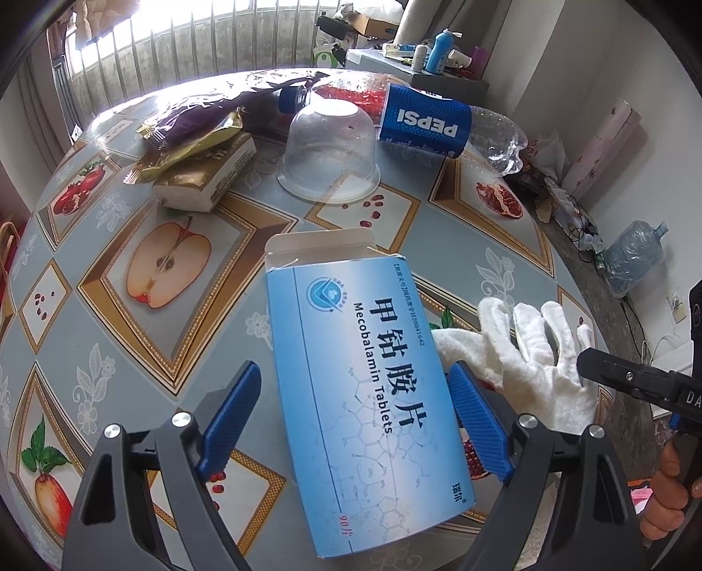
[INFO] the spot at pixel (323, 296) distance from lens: 12 centimetres
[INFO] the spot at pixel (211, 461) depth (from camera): 6 centimetres
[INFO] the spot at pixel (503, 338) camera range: 14 centimetres
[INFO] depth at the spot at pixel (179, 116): 15 centimetres
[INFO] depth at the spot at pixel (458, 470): 9 centimetres
